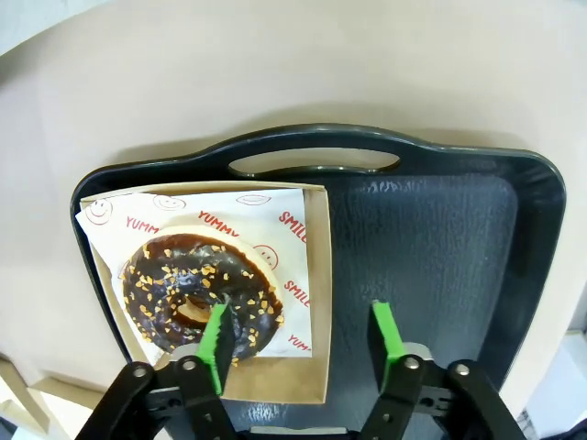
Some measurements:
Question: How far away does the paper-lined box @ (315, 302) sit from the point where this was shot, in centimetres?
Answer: About 18 centimetres

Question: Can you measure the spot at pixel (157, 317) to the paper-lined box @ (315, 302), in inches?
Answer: About 4 inches

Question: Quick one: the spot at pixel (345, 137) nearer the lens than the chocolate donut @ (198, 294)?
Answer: Yes

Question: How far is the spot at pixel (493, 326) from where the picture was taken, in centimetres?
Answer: About 21 centimetres

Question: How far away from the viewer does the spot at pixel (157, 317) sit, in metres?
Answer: About 0.17 metres

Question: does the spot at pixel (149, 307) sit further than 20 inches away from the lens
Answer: No

